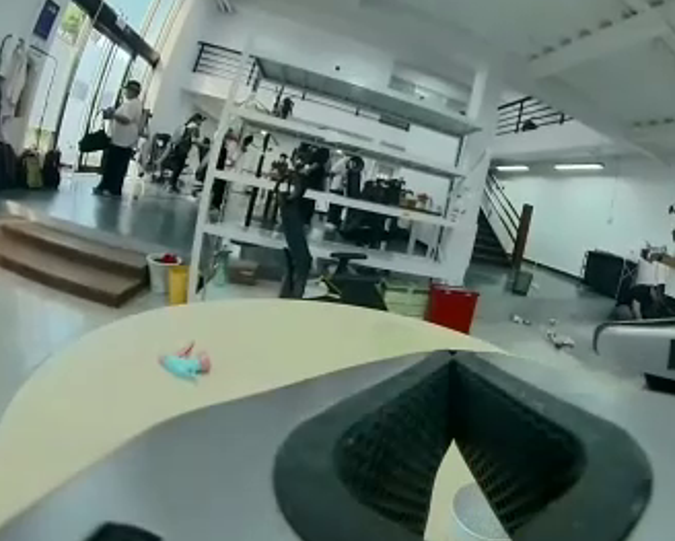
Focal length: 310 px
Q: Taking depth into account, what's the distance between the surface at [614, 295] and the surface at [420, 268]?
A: Just about 3678 millimetres.
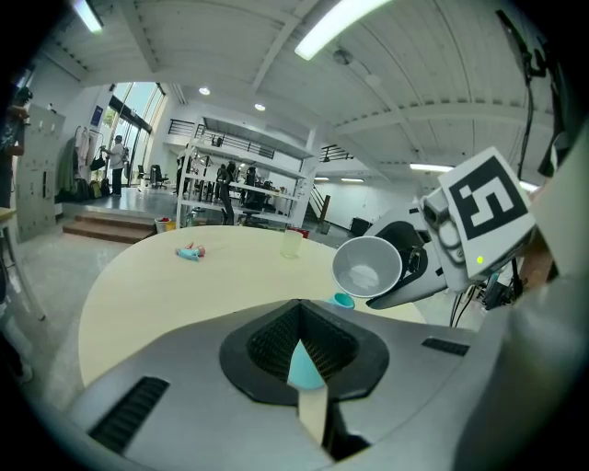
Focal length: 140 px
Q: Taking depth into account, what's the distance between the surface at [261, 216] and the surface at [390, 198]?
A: Just about 4540 millimetres.
